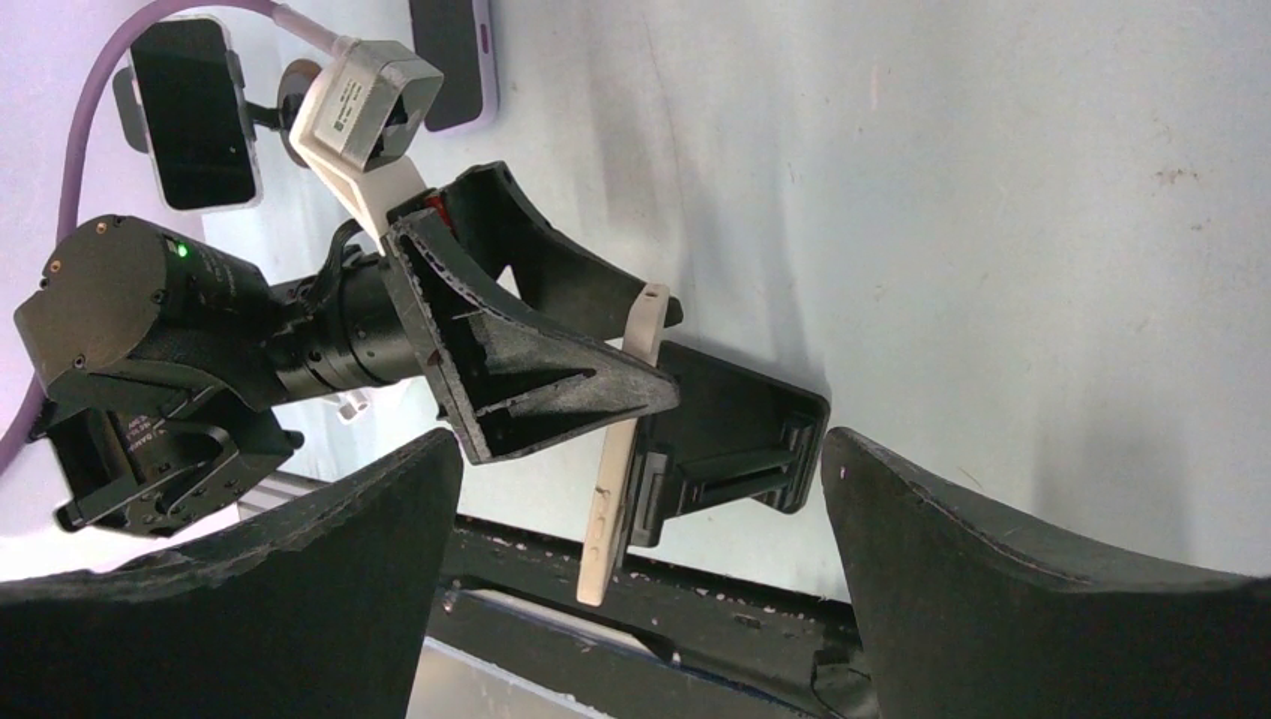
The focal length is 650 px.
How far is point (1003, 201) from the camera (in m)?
0.277
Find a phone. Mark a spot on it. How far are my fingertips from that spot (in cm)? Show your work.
Where the fingertips would meet: at (637, 438), depth ~ 14.9 cm
Phone: at (188, 75), depth ~ 50.4 cm
Ahead = object depth - fingertip depth = 50.4 - 14.9 = 35.5 cm
Right of the fingertips ~ -35.8 cm
Down from the fingertips ~ -24.4 cm
Straight-line distance = sqrt(ahead**2 + right**2 + down**2) = sqrt(35.5**2 + (-35.8)**2 + (-24.4)**2) = 56.0 cm
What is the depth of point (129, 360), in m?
0.214
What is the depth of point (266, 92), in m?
0.623
